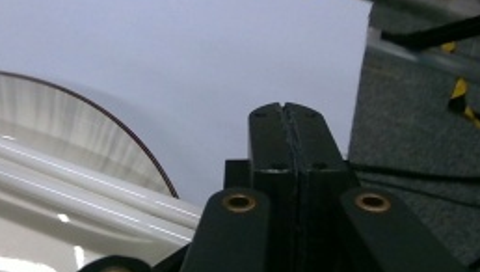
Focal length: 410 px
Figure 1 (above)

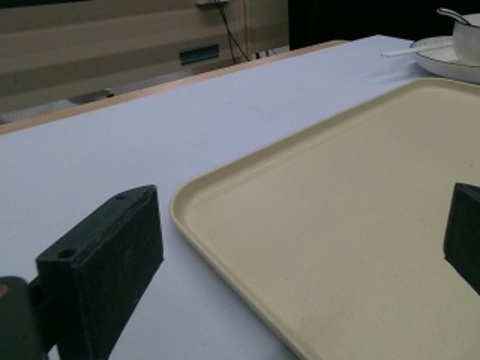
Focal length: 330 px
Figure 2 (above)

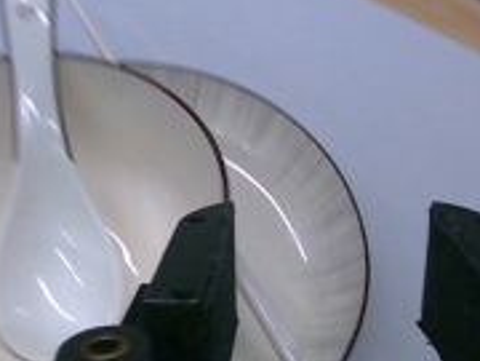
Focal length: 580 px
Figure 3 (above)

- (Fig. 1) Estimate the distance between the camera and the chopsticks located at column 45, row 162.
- 132 millimetres
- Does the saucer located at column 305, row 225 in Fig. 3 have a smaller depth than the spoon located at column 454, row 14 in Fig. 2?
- yes
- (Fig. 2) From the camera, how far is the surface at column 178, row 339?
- 156 millimetres
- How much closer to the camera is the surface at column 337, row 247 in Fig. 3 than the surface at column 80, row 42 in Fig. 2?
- 1005 millimetres
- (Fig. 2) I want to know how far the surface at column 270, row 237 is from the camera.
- 203 millimetres
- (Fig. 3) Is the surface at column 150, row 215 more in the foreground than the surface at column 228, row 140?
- yes
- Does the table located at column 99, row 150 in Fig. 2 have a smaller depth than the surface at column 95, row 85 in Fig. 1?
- no
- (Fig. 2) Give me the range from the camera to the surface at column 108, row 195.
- 257 millimetres
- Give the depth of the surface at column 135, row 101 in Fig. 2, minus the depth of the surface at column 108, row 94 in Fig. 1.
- 226 millimetres
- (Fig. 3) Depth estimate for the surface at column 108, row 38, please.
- 320 millimetres
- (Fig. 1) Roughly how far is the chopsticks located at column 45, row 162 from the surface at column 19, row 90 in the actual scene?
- 41 millimetres
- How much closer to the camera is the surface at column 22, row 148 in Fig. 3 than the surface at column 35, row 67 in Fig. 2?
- 997 millimetres
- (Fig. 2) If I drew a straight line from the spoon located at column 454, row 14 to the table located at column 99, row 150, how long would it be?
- 440 millimetres
